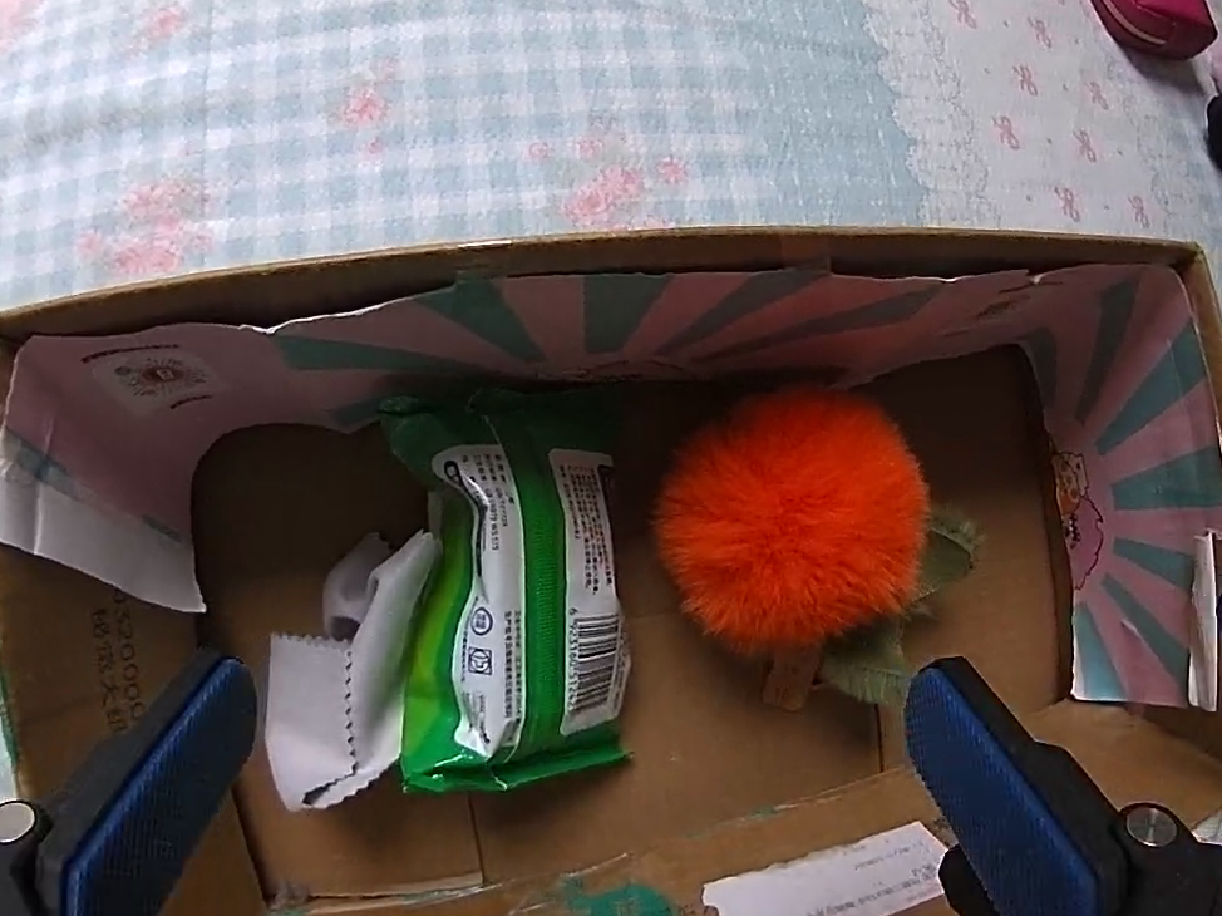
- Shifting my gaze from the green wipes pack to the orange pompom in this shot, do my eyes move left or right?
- Right
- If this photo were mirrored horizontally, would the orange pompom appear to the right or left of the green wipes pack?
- Left
